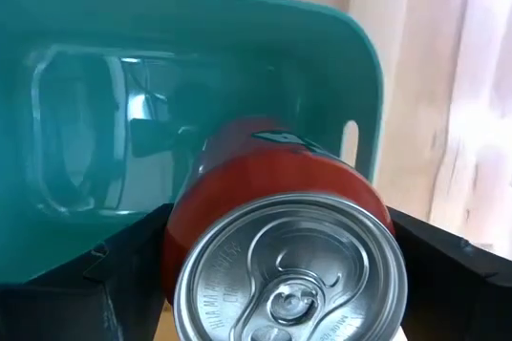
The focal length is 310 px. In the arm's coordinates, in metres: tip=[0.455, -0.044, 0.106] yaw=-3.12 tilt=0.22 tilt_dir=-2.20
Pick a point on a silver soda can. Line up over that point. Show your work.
Silver soda can: pixel (292, 277)
Going straight down, the gripper lands at: (280, 221)
Gap right in the image: about -0.005 m, ignoring height (the point only appears right of the landing spot because of the viewpoint)
Gap up in the image: about -0.001 m
Image right, in the arm's axes = (cos(yaw), sin(yaw)) = (cos(-3.12), sin(-3.12)) = (-1.000, -0.022)
Image up, in the arm's axes = (-sin(yaw), cos(yaw)) = (0.022, -1.000)
Move = gap right * image right + gap up * image up = -0.005 * (-1.000, -0.022) + (-0.001) * (0.022, -1.000) = (0.005, 0.001) m
Goal = tip + move = (0.455, -0.044) + (0.005, 0.001) = (0.460, -0.043) m
Length of the move = sqrt(0.005^2 + 0.001^2) = 0.005 m
Lined up before moving (within 0.02 m)? 0.005 < 0.02, so yes
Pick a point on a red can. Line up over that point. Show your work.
Red can: pixel (261, 162)
Going straight down, the gripper lands at: (280, 221)
Gap right in the image: about -0.011 m
Gap up in the image: about 0.025 m
Image right, in the arm's axes = (cos(yaw), sin(yaw)) = (cos(-3.12), sin(-3.12)) = (-1.000, -0.022)
Image up, in the arm's axes = (-sin(yaw), cos(yaw)) = (0.022, -1.000)
Move = gap right * image right + gap up * image up = -0.011 * (-1.000, -0.022) + 0.025 * (0.022, -1.000) = (0.012, -0.025) m
Goal = tip + move = (0.455, -0.044) + (0.012, -0.025) = (0.467, -0.069) m
Length of the move = sqrt(0.012^2 + (-0.025)^2) = 0.028 m
Lined up before moving (within 0.02 m)? 0.028 >= 0.02, so no
